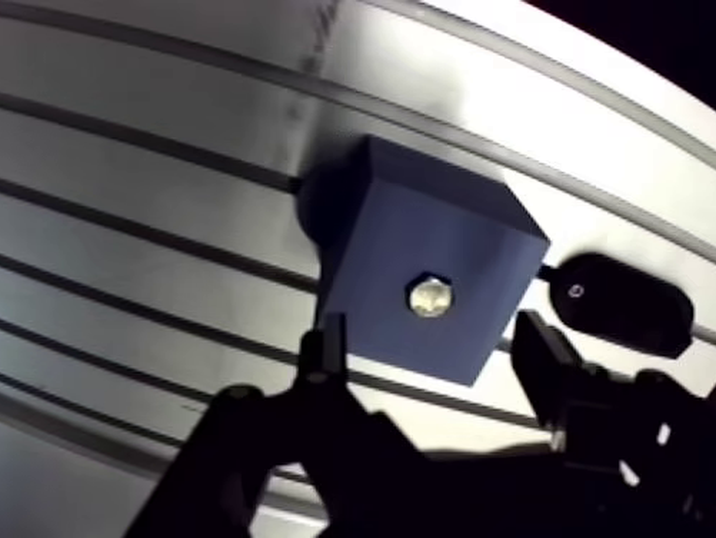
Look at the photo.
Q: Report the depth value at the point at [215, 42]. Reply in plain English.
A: The point at [215, 42] sits about 9.2 inches away.
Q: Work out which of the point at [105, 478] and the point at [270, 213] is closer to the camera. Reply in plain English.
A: The point at [270, 213], I think.
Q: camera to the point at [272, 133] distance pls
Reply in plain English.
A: Its depth is about 10.0 inches.
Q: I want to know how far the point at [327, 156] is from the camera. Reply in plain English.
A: Close to 10.2 inches.
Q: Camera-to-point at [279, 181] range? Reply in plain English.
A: The point at [279, 181] sits about 10.6 inches away.
